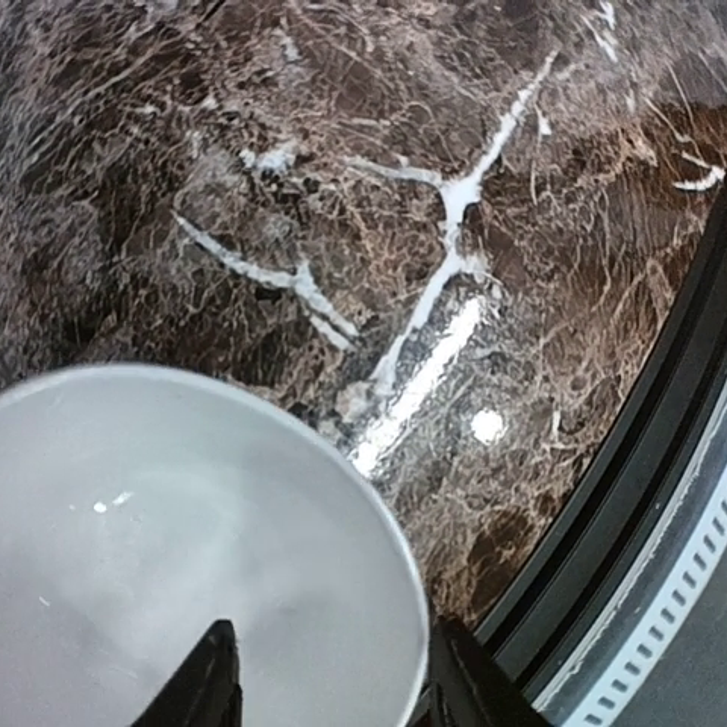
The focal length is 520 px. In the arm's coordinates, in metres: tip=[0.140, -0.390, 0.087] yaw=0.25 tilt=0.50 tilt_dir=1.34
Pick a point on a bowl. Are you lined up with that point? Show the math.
Bowl: pixel (112, 508)
Going straight down, the gripper lands at: (293, 563)
Error right in the picture ~ -0.051 m
Error up in the picture ~ 0.014 m
Picture right, in the arm's axes = (cos(yaw), sin(yaw)) = (cos(0.25), sin(0.25)) = (0.969, 0.247)
Picture up, in the arm's axes = (-sin(yaw), cos(yaw)) = (-0.247, 0.969)
Move = error right * picture right + error up * picture up = -0.051 * (0.969, 0.247) + 0.014 * (-0.247, 0.969) = (-0.053, 0.001) m
Goal = tip + move = (0.140, -0.390) + (-0.053, 0.001) = (0.087, -0.389) m
Distance to move = sqrt((-0.053)**2 + 0.001**2) = 0.053 m
Lined up (within 0.02 m)? 0.053 >= 0.02, so no
